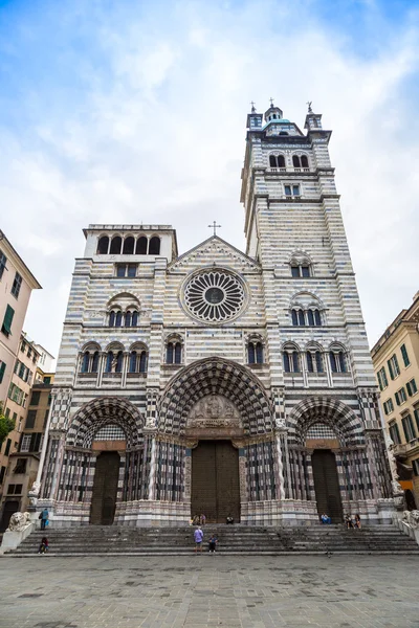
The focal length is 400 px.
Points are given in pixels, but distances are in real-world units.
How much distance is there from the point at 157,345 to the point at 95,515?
30.6 feet

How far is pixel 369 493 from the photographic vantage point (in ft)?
65.3

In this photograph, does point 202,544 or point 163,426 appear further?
point 163,426

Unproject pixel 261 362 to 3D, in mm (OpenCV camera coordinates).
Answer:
(3011, 2829, 23375)

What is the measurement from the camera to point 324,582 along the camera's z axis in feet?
32.3

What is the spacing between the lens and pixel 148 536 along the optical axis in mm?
17328

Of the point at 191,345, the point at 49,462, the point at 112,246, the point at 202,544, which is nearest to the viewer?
the point at 202,544

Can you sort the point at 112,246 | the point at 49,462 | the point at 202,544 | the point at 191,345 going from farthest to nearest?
the point at 112,246
the point at 191,345
the point at 49,462
the point at 202,544

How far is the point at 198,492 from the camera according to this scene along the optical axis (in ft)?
70.8

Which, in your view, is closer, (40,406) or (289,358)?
(289,358)

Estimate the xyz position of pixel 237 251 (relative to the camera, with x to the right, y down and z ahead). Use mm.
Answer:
(1885, -4232, 27328)

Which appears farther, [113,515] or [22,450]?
[22,450]

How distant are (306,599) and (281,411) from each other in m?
13.4

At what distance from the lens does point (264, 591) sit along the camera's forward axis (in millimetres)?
8789

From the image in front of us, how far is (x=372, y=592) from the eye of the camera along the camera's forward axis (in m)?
8.54

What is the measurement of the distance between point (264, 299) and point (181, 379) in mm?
7126

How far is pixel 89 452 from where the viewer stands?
2144 centimetres

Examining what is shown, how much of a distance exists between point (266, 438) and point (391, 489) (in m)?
6.35

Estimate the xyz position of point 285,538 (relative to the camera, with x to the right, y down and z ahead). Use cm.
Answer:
(314, 930, 1666)

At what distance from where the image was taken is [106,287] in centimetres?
2586

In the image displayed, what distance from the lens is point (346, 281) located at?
2548 cm

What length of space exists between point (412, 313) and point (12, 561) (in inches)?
982

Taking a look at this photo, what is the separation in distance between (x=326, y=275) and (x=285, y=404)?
9306 millimetres
